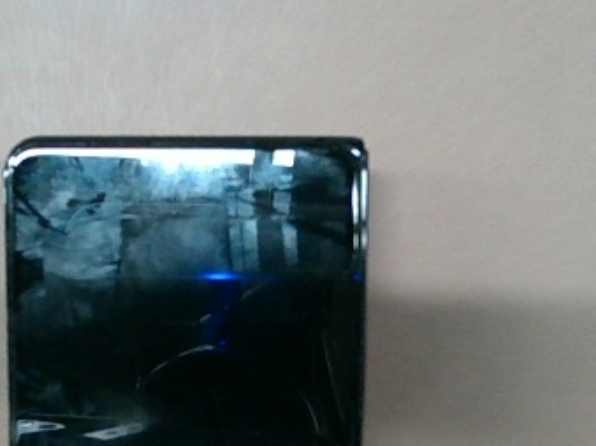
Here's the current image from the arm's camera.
Pixel (236, 125) appears at a camera distance of 16.1 centimeters.
The camera sees pixel (493, 385) at a depth of 16.7 centimeters.
The estimated depth of pixel (551, 248) from the camera is 16.7 centimeters.
In this photo, of pixel (203, 359) and pixel (21, 69), the more distant one is pixel (21, 69).
In camera coordinates, pixel (354, 269) has a depth of 12.6 centimeters.
From the lens, pixel (60, 388) is about 12.6 centimeters away.
Going straight from pixel (236, 125) to pixel (551, 248) covers 8.0 centimeters.
